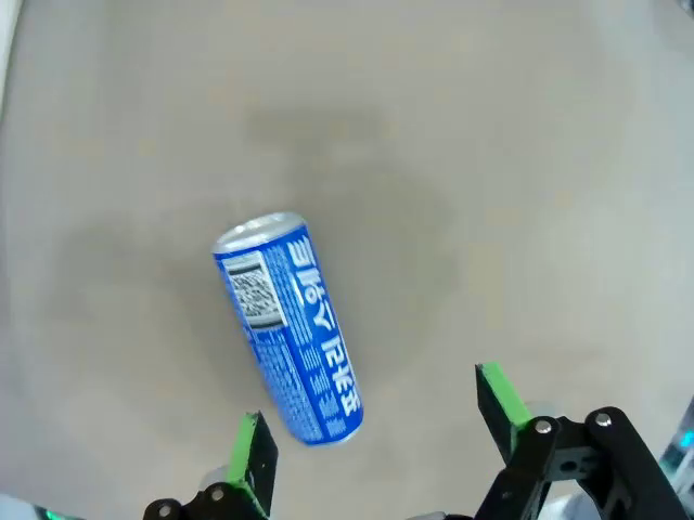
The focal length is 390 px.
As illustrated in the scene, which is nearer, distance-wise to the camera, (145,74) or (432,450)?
(145,74)

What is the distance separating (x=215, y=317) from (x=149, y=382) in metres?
0.075

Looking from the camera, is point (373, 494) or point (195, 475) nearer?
point (195, 475)

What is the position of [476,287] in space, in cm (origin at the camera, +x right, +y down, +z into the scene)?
(9.0, 1.5, 27.0)

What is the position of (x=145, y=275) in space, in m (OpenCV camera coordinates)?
(-0.129, 0.006, 0.225)

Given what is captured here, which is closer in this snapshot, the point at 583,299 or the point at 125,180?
the point at 125,180

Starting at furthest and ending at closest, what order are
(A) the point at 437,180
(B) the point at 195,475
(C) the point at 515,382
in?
1. (C) the point at 515,382
2. (B) the point at 195,475
3. (A) the point at 437,180

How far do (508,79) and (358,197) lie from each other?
0.436 feet

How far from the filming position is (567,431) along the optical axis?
3.32 inches

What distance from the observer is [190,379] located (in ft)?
0.821

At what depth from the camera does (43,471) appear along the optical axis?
0.249 m

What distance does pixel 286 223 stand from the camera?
19.0 cm

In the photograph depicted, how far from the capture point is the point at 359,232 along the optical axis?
0.243 metres

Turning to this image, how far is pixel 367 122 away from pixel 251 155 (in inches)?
2.81

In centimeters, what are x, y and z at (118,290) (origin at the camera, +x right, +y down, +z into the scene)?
(-15.0, 1.6, 22.4)

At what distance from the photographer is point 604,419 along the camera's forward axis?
8.1 centimetres

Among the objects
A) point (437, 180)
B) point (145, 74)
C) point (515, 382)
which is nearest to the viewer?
point (145, 74)

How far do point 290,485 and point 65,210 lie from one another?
0.272m

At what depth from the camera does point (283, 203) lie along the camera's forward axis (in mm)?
229

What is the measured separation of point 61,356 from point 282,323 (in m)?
0.185

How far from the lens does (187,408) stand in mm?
256

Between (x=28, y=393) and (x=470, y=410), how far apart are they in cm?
36.9

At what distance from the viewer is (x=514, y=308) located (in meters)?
0.282
